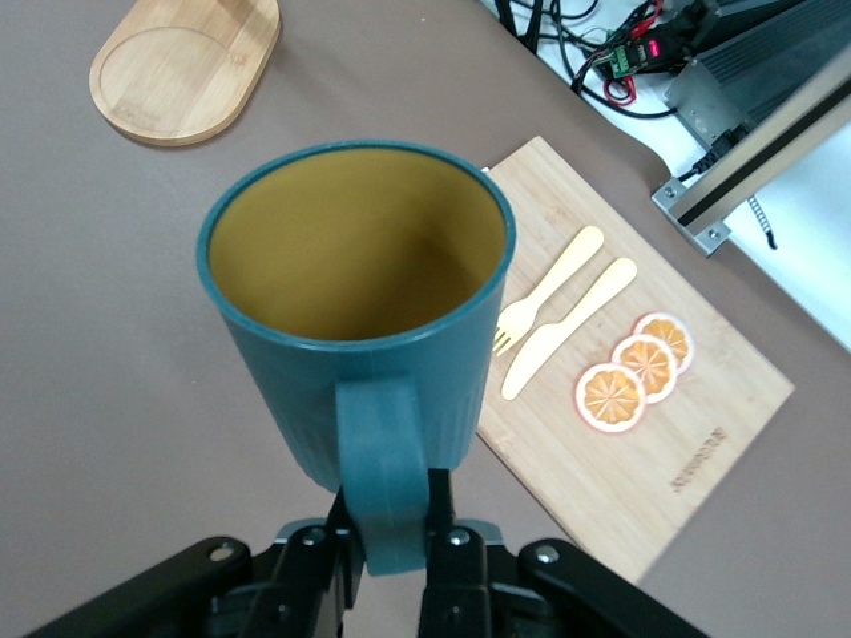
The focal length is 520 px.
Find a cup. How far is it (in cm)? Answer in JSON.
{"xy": [353, 258], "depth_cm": 18.4}
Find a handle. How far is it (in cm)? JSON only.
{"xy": [587, 242], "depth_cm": 46.3}
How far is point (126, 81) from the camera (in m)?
0.46
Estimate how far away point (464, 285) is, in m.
0.18
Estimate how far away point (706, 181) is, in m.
0.45
